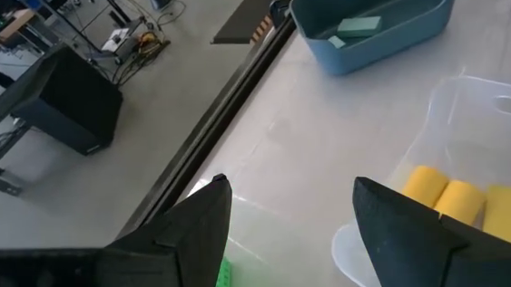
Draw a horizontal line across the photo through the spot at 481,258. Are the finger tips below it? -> No.
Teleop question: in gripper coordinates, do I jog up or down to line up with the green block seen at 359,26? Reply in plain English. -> For pointing at the green block seen at 359,26, the required vertical shift in gripper coordinates is up.
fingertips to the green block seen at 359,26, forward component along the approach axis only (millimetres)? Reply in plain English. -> The gripper's remaining advance to be level with the green block seen at 359,26 is 378 mm.
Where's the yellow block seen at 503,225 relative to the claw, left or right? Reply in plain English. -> To reach the yellow block seen at 503,225, the hand has to go right.
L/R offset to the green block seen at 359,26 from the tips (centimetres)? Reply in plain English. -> Seen from the wrist camera, the green block seen at 359,26 is offset from the fingertips by 13 cm right.
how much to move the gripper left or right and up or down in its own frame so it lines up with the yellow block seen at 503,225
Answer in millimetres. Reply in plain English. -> The alignment correction needed for the yellow block seen at 503,225 in the end effector's frame is 179 mm right and 90 mm down.
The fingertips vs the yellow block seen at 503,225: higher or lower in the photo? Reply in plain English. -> The fingertips are higher in the photo.
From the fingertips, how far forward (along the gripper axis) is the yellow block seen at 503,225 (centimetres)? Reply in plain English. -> Along the tool axis, the yellow block seen at 503,225 sits beyond the tool tip by 10 cm.
